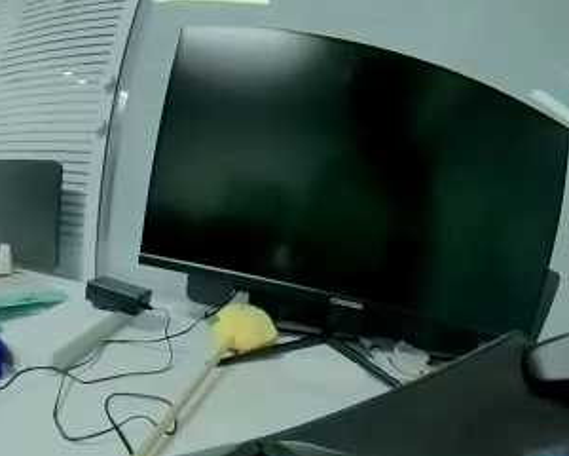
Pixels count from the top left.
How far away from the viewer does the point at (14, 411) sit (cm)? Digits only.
15.6

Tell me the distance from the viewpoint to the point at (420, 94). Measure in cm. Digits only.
37.3

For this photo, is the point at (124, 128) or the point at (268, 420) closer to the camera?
point at (268, 420)

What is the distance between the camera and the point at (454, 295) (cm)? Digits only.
36.4

